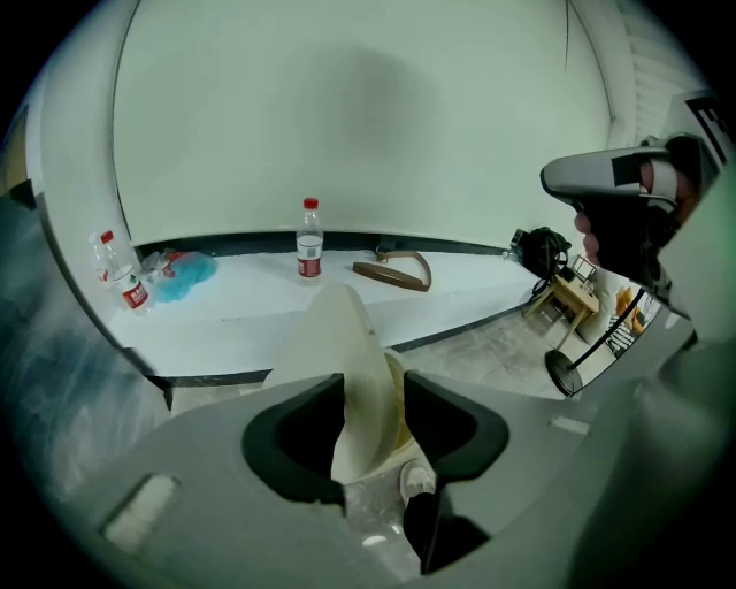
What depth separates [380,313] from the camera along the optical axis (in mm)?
519

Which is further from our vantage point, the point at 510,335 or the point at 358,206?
the point at 510,335

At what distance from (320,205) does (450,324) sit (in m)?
0.765

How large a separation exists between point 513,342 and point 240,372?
1535mm

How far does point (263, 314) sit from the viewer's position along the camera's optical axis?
368mm

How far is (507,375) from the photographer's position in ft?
2.574

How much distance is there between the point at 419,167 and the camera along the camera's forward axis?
0.463 metres

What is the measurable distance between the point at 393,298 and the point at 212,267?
1.876ft

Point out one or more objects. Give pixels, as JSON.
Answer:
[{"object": "lid", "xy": [352, 369]}]

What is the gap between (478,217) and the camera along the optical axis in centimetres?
67.8

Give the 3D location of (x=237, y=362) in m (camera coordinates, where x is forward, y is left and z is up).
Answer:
(0.434, 0.403, -0.215)

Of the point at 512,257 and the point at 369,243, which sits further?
the point at 512,257

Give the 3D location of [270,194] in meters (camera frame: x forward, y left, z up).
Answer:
(0.385, 0.260, 0.258)

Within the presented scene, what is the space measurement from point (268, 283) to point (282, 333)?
0.145 meters

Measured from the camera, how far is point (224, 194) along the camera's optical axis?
1.097ft

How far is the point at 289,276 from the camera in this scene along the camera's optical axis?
19.21 inches

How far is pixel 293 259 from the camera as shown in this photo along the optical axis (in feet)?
1.835

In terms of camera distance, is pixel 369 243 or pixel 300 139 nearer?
pixel 300 139
